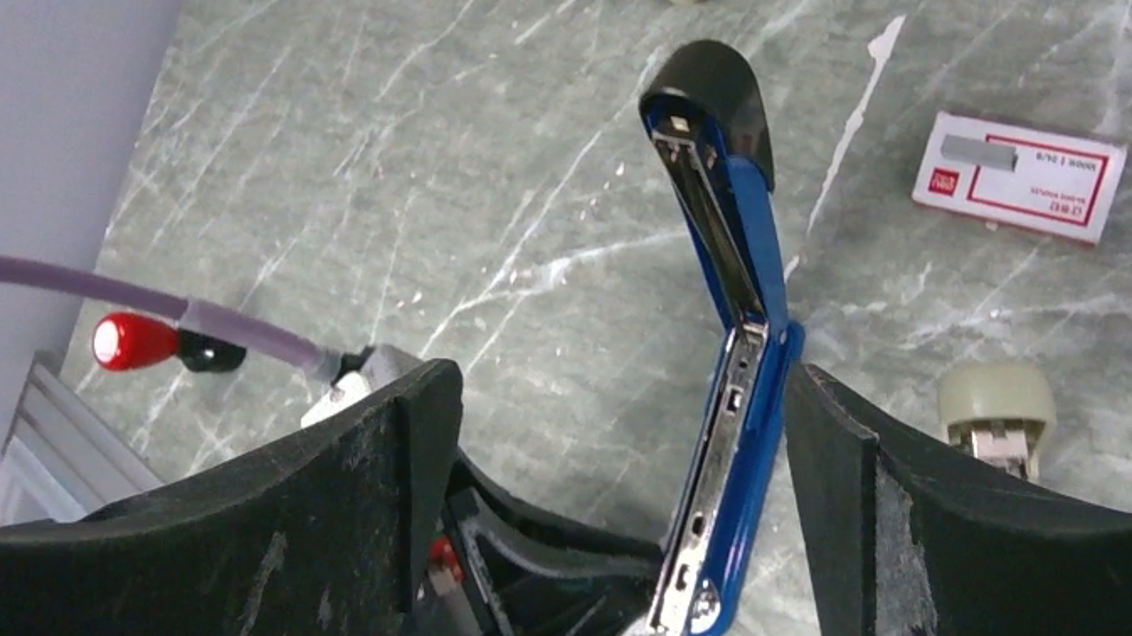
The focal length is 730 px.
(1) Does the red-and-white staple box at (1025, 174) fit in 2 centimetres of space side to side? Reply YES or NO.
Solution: NO
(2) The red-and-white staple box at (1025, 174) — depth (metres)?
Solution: 0.276
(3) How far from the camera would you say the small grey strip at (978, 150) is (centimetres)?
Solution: 28.4
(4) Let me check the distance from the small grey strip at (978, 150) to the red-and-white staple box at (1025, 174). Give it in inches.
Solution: 0.8
